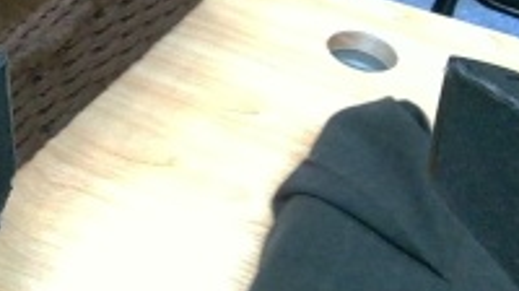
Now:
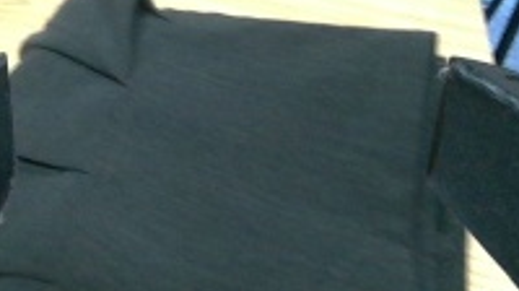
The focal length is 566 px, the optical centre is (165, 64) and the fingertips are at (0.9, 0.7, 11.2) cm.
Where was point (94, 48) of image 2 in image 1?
[389, 213]
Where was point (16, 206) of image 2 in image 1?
out of view
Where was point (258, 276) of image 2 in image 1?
out of view
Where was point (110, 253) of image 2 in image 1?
out of view
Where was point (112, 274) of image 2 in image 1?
out of view
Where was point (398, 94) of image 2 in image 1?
out of view
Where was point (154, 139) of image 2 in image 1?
out of view
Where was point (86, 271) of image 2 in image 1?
out of view
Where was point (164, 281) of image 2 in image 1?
out of view
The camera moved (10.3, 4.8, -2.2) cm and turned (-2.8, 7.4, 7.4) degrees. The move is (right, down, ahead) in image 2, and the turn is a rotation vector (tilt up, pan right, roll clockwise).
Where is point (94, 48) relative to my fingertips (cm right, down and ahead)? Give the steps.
Match in image 1: (389, 213)
Lens distortion: small
With the camera's turn undone = (389, 213) rotated by (2.8, -7.4, -7.4) degrees = (321, 154)
Parallax in x = 321 - 94 = 227 px
Pixels from centre = 321 - 165 = 156 px
Depth = (focal length * move right - pixels from centre * move ahead) / parallax = (566 * 10.3 - 156 * (-2.2)) / 227 = (5829.8 - (-343.2)) / 227 = 6173 / 227 = 27.2 cm
Right of the camera = (x - centre x) * depth / focal length = (94 - 165) * 27.2 / 566 = -3.4 cm
Down from the camera = (y - centre y) * depth / focal length = (48 - 64) * 27.2 / 566 = -0.8 cm
Offset = (right, down, depth) - fingertips = (-3.4, -0.8, 27.2) - (0.9, 0.7, 11.2) = (-4.3, -1.5, 16.0) cm
Between the fingers? no
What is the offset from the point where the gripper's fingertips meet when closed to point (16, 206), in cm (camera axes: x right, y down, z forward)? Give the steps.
Match in image 1: out of view, so can't triangulate
Depth: about 20.4 cm
Right of the camera = (x - centre x) * depth / focal length = (16 - 165) * 20.4 / 566 = -5.4 cm
Down from the camera = (y - centre y) * depth / focal length = (206 - 64) * 20.4 / 566 = 5.1 cm
Offset = (right, down, depth) - fingertips = (-5.4, 5.1, 20.4) - (0.9, 0.7, 11.2) = (-6.3, 4.4, 9.2) cm
Between the fingers? no
